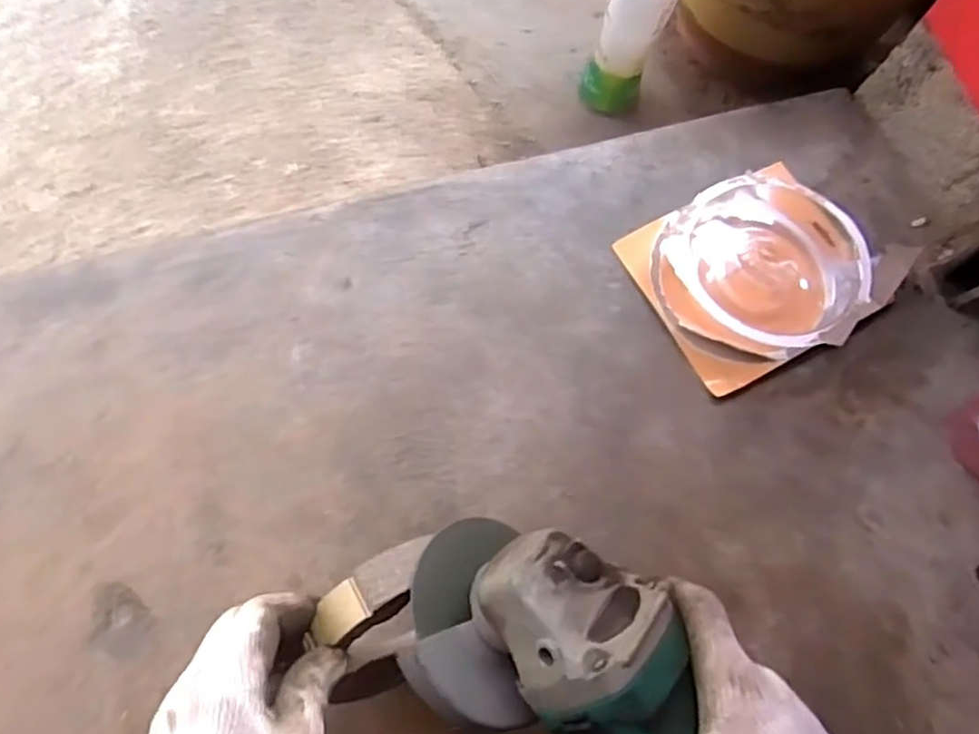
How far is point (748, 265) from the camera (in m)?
0.549
